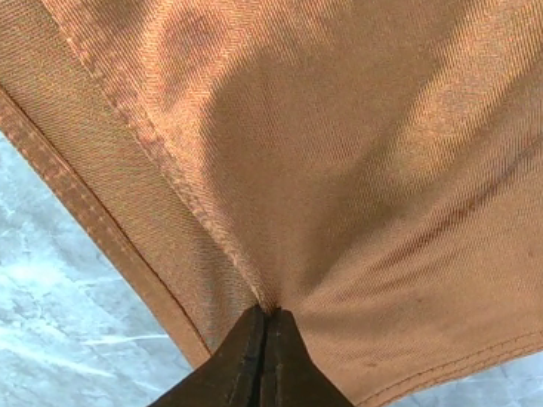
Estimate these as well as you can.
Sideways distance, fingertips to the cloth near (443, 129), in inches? Right 1.6 inches.
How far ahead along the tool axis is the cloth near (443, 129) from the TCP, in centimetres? About 2.3 centimetres.
